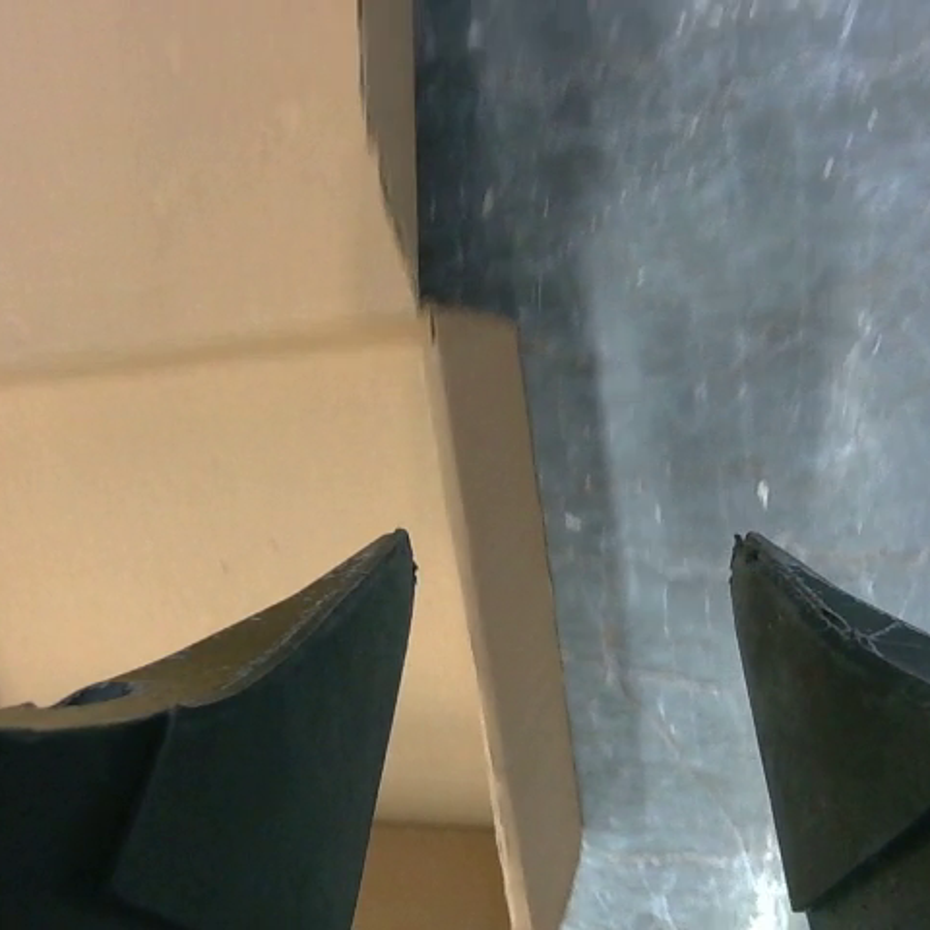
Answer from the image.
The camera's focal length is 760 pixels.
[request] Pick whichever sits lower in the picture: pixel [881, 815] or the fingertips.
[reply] Pixel [881, 815].
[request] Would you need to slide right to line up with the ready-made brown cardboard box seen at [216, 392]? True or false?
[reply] False.
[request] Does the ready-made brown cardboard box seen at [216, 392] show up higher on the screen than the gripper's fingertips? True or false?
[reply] True.
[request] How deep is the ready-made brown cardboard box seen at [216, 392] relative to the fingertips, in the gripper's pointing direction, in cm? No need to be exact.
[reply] 10
